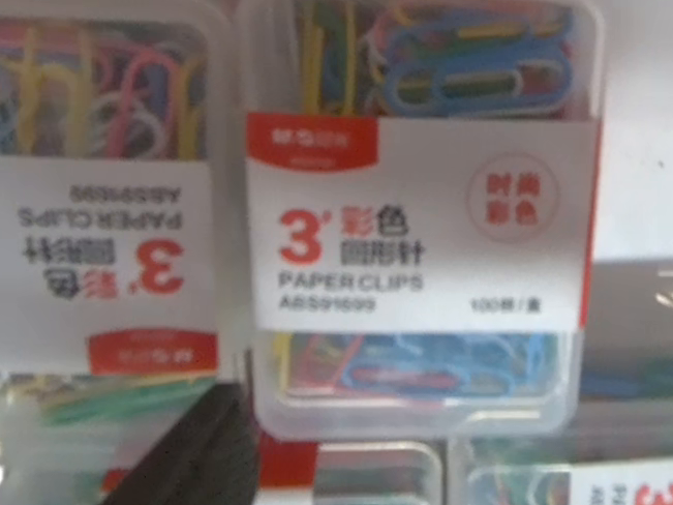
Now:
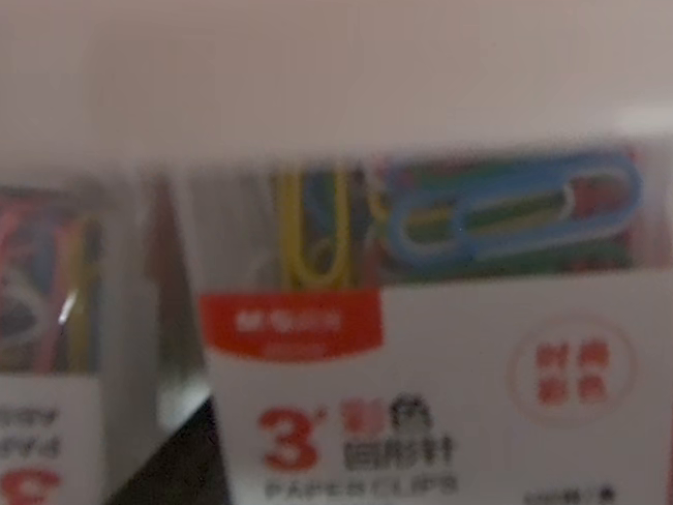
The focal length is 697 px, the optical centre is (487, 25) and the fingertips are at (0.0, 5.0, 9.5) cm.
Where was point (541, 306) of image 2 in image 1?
[492, 142]
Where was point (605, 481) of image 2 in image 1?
[533, 293]
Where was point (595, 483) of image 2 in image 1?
[526, 294]
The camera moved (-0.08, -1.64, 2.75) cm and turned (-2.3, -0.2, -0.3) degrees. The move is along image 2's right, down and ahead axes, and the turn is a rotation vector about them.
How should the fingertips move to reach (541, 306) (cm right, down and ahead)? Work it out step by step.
Same point in image 1: (492, 142)
Lens distortion: small
Corrected for the turn = (492, 142) rotated by (2.3, 0.2, 0.3) degrees = (494, 113)
Parallax in y = 113 - 306 = -193 px
Pixels from centre = 113 - 25 = 88 px
Depth = (focal length * move down - pixels from centre * move ahead) / parallax = (697 * (-1.64) - 88 * 2.75) / (-193) = (-1143.08 - 242) / (-193) = -1385.08 / (-193) = 7.2 cm
Right of the camera ≈ 0.6 cm
Down from the camera ≈ 2.7 cm
From the fingertips = (right, down, depth) - fingertips = (0.6, 2.7, 7.2) - (0.0, 5.0, 9.5) = (0.6, -2.3, -2.3) cm
Between the fingers? no
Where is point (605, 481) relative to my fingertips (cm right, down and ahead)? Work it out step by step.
Same point in image 1: (533, 293)
Lens distortion: small
Corrected for the turn = (533, 293) rotated by (2.3, 0.2, 0.3) degrees = (533, 262)
Parallax in y = 262 - 481 = -219 px
Pixels from centre = 262 - 25 = 237 px
Depth = (focal length * move down - pixels from centre * move ahead) / parallax = (697 * (-1.64) - 237 * 2.75) / (-219) = (-1143.08 - 651.75) / (-219) = -1794.83 / (-219) = 8.2 cm
Right of the camera ≈ 1.4 cm
Down from the camera ≈ 5.0 cm
From the fingertips = (right, down, depth) - fingertips = (1.4, 5.0, 8.2) - (0.0, 5.0, 9.5) = (1.4, 0.0, -1.3) cm
Between the fingers? yes
